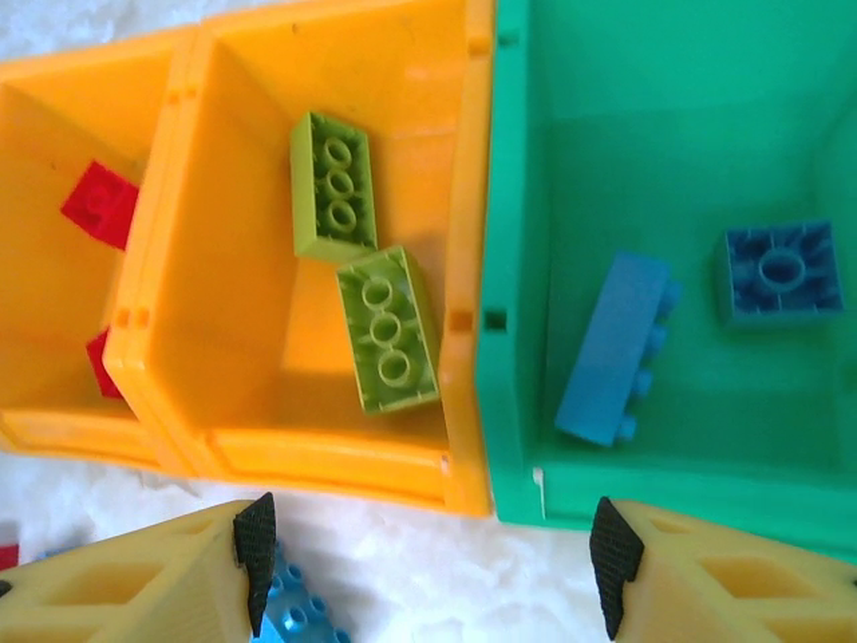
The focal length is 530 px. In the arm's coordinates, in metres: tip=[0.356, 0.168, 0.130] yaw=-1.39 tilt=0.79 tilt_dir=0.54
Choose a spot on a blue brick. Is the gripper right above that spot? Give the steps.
Blue brick: pixel (296, 615)
Going straight down, the gripper lands at: (513, 505)
Error right in the picture: about -0.089 m
Error up in the picture: about -0.042 m
Picture right, in the arm's axes = (cos(yaw), sin(yaw)) = (cos(-1.39), sin(-1.39)) = (0.180, -0.984)
Picture up, in the arm's axes = (-sin(yaw), cos(yaw)) = (0.984, 0.180)
Move = error right * picture right + error up * picture up = -0.089 * (0.180, -0.984) + (-0.042) * (0.984, 0.180) = (-0.057, 0.080) m
New position = tip + move = (0.356, 0.168) + (-0.057, 0.080) = (0.299, 0.248) m
Distance to move = sqrt((-0.057)^2 + 0.080^2) = 0.098 m
Lined up (within 0.02 m)? 0.098 >= 0.02, so no
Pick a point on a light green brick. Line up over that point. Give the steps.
Light green brick: pixel (331, 173)
Going straight down, the gripper lands at: (513, 505)
Error right in the picture: about -0.076 m
Error up in the picture: about 0.138 m
Picture right, in the arm's axes = (cos(yaw), sin(yaw)) = (cos(-1.39), sin(-1.39)) = (0.180, -0.984)
Picture up, in the arm's axes = (-sin(yaw), cos(yaw)) = (0.984, 0.180)
Move = error right * picture right + error up * picture up = -0.076 * (0.180, -0.984) + 0.138 * (0.984, 0.180) = (0.122, 0.100) m
New position = tip + move = (0.356, 0.168) + (0.122, 0.100) = (0.478, 0.268) m
Distance to move = sqrt(0.122^2 + 0.100^2) = 0.158 m
Lined up before moving (within 0.02 m)? 0.158 >= 0.02, so no
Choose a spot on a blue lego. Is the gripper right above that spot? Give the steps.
Blue lego: pixel (638, 295)
Going straight down, the gripper lands at: (513, 505)
Error right in the picture: about 0.044 m
Error up in the picture: about 0.067 m
Picture right, in the arm's axes = (cos(yaw), sin(yaw)) = (cos(-1.39), sin(-1.39)) = (0.180, -0.984)
Picture up, in the arm's axes = (-sin(yaw), cos(yaw)) = (0.984, 0.180)
Move = error right * picture right + error up * picture up = 0.044 * (0.180, -0.984) + 0.067 * (0.984, 0.180) = (0.074, -0.031) m
New position = tip + move = (0.356, 0.168) + (0.074, -0.031) = (0.430, 0.137) m
Distance to move = sqrt(0.074^2 + (-0.031)^2) = 0.080 m
Lined up (within 0.02 m)? 0.080 >= 0.02, so no
